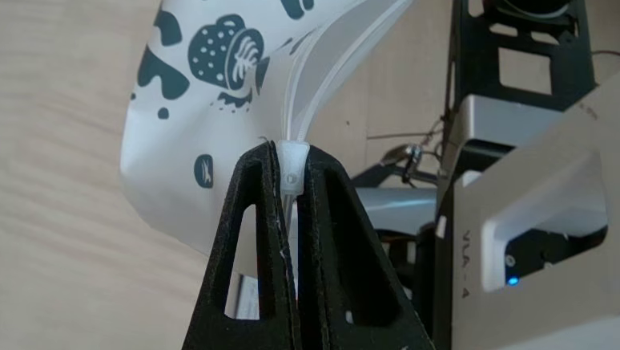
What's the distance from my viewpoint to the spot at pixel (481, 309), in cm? 42.4 cm
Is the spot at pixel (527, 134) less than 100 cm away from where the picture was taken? yes
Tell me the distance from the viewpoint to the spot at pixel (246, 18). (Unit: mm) 161 mm
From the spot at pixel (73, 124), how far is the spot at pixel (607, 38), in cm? 166.7 cm
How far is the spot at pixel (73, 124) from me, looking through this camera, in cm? 28.5 cm
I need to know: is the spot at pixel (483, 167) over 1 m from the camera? no
